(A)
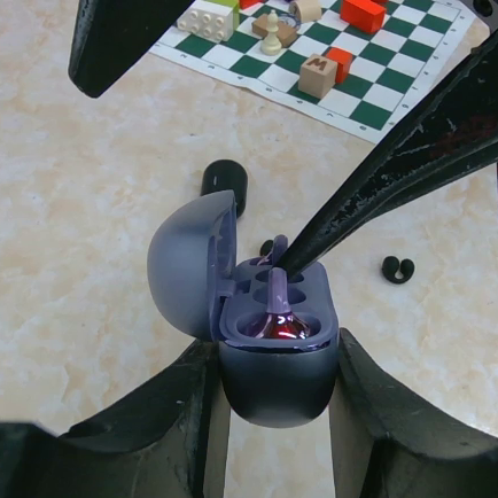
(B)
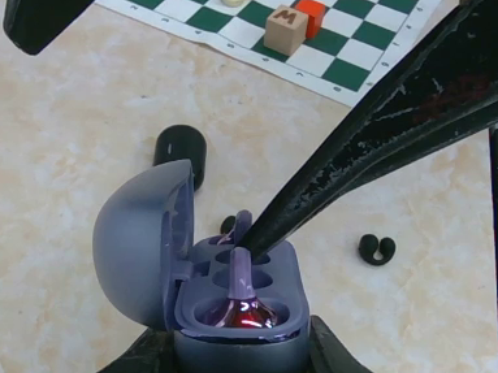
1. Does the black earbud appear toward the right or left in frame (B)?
right
